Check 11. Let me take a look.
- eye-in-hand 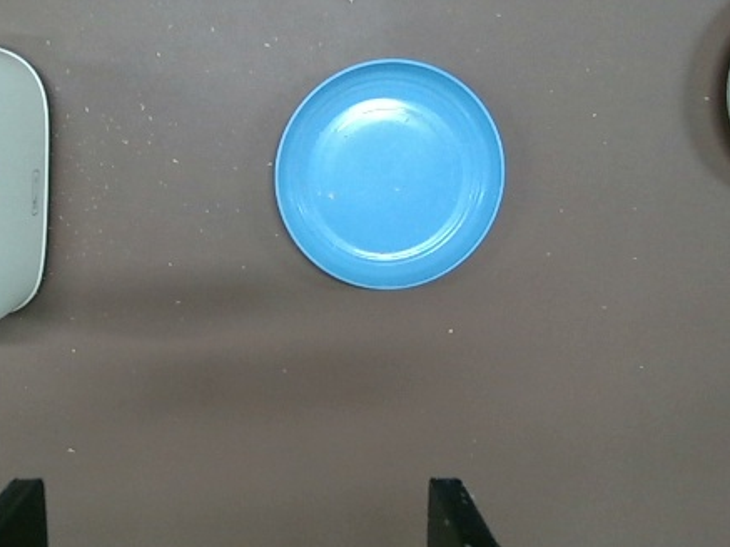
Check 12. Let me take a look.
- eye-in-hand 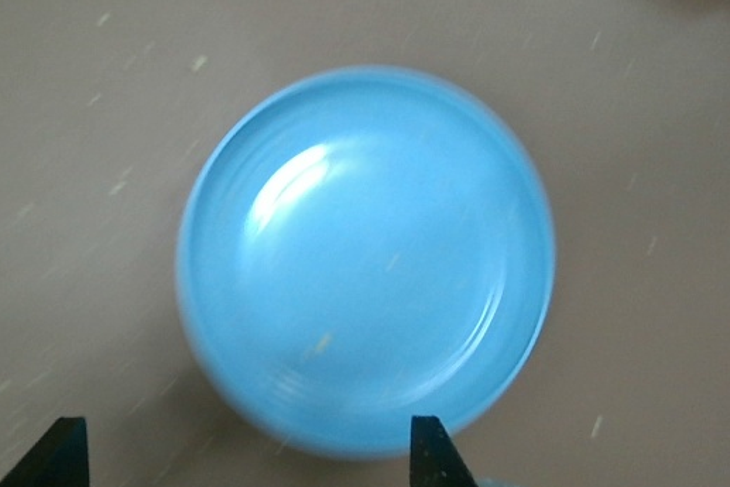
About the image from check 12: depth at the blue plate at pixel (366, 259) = 30 cm
